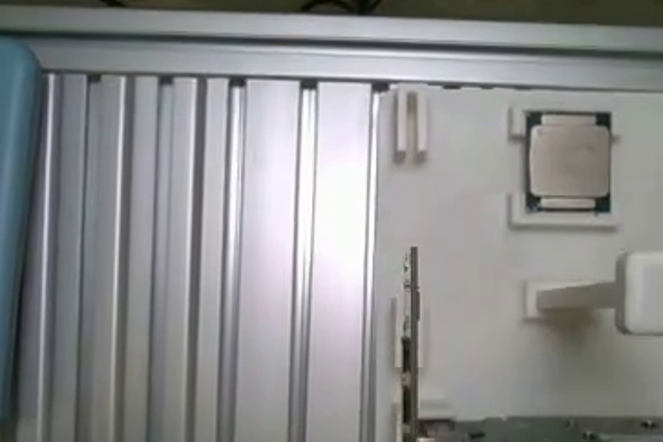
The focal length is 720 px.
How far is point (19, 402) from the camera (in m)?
0.392
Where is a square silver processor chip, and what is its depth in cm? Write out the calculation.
Pixel: (570, 145)
Opposite edges: (569, 115), (569, 207)
Size in pixels = 207 - 115 = 92 px
True size ≈ 4.8 cm
Depth = focal length * true size / size in pixels = 720 * 4.8 / 92 = 37.6 cm
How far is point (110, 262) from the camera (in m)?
0.394
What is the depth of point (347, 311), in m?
0.395
